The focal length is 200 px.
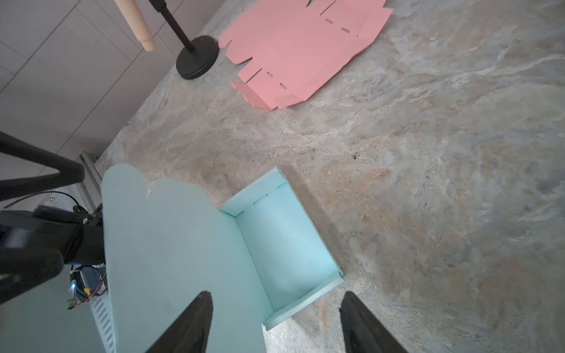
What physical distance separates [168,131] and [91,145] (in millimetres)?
271

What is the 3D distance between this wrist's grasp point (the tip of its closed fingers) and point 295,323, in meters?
0.184

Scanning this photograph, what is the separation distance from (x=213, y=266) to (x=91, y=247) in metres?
0.267

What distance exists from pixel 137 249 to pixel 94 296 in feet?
1.051

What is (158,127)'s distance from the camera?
45.8cm

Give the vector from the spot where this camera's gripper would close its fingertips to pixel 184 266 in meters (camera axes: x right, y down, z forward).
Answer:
(-0.078, 0.014, 0.086)

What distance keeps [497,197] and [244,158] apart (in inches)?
12.97

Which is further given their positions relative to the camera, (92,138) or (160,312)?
(92,138)

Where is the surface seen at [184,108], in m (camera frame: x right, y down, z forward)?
(-0.198, -0.173, 0.447)

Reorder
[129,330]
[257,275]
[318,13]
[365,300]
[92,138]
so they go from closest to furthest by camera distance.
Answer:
1. [129,330]
2. [365,300]
3. [257,275]
4. [318,13]
5. [92,138]

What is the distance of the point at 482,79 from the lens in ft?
0.854

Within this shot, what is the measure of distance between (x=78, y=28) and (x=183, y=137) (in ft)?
1.041

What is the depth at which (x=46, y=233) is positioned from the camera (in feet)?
0.869

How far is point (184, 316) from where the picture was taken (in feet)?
0.254

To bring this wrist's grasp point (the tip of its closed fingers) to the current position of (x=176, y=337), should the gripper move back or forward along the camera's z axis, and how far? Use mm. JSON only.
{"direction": "back", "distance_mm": 28}

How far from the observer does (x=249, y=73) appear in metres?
0.407

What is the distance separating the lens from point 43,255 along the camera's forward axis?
100mm

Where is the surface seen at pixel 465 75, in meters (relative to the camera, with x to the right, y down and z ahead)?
(0.261, -0.145, 0.268)

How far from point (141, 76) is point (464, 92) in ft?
2.242

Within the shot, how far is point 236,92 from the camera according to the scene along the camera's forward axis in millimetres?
407

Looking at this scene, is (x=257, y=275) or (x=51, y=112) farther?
(x=51, y=112)

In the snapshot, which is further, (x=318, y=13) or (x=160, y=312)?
(x=318, y=13)

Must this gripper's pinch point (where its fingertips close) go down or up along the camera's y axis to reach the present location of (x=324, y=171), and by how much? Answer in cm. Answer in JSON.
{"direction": "up", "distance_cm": 7.5}

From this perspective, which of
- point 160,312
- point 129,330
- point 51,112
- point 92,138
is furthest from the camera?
point 92,138

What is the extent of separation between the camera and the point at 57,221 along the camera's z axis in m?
0.289

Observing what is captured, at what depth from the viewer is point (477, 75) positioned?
26.4 centimetres

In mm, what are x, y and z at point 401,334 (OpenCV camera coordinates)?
(137, 143, 209)
